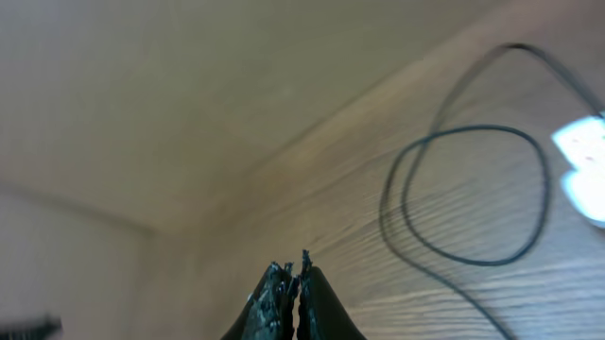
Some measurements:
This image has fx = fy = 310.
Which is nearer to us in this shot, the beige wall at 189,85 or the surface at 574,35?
The surface at 574,35.
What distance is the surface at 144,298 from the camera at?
0.990 metres.
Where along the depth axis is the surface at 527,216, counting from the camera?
0.332 metres.
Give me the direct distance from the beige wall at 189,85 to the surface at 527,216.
0.575 metres.
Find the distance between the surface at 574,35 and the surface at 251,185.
0.643 metres.
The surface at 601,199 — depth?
0.256 metres.
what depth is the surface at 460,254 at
0.365 metres.
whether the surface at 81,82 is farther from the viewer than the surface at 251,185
No.
